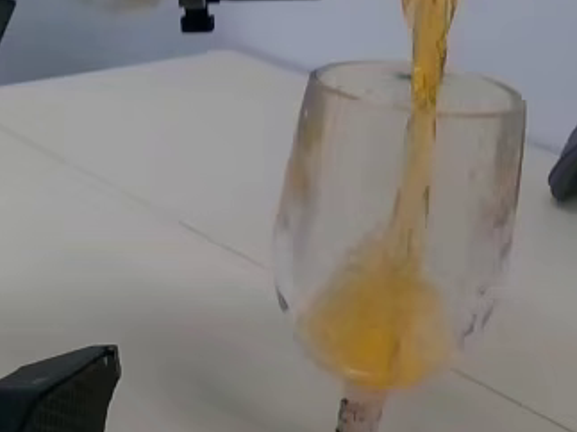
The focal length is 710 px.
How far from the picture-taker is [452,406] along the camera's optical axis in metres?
0.336

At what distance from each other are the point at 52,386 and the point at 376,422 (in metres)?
0.184

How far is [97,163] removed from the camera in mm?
591

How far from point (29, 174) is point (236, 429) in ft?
1.103

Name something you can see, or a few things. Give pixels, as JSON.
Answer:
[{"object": "glass", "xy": [399, 300]}]

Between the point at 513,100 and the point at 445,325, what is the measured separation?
2.71 inches

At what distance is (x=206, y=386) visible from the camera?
0.337 metres

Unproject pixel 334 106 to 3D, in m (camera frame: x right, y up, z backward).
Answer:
(0.013, 0.028, -0.190)

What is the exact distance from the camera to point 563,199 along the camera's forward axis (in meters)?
0.583

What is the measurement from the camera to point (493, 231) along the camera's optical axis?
21.0 centimetres

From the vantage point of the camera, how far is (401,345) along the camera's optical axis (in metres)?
0.213

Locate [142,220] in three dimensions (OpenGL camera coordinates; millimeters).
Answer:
(-102, -4, -498)

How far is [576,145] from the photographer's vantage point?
55.1 cm

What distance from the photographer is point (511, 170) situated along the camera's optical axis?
0.684ft
